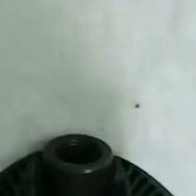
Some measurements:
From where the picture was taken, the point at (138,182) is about 115 mm away.
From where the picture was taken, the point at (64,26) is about 113 mm away.
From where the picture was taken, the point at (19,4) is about 111 mm away.
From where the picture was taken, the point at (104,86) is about 119 mm away.
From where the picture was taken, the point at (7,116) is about 123 mm away.
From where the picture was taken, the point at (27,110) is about 122 mm away.
